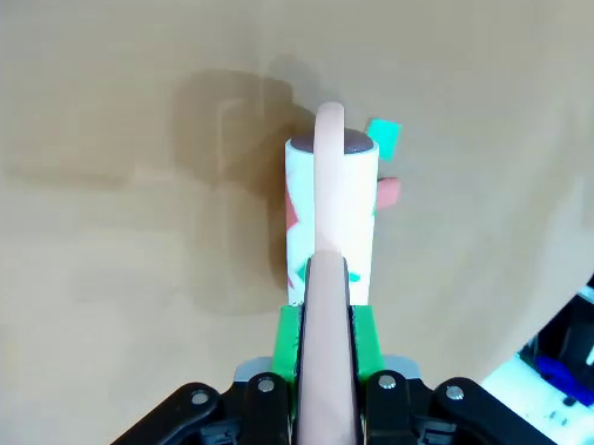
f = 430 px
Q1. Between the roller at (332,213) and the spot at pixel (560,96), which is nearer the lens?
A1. the roller at (332,213)

